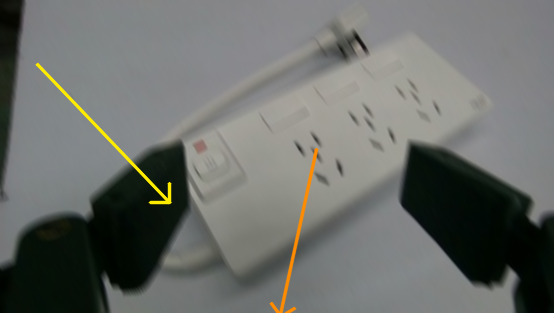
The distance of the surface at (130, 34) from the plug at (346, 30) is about 19 centimeters.
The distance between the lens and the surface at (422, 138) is 18 centimeters.
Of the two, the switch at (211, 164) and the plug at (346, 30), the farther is the plug.
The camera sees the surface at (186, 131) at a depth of 20 centimeters.
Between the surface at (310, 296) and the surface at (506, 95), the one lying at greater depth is the surface at (506, 95).
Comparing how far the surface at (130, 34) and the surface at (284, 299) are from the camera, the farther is the surface at (130, 34).
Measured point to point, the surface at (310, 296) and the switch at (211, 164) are 9 centimeters apart.
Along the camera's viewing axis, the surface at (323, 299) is 16 centimeters out.
